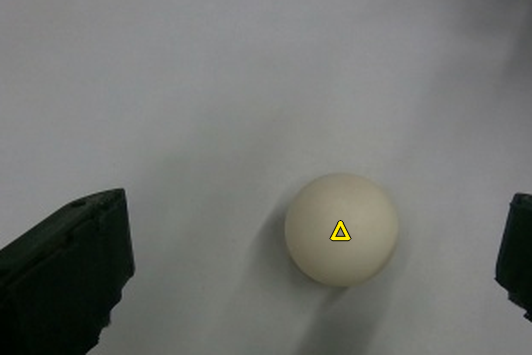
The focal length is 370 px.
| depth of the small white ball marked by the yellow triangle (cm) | 11.9 |
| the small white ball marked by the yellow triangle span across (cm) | 3.9 |
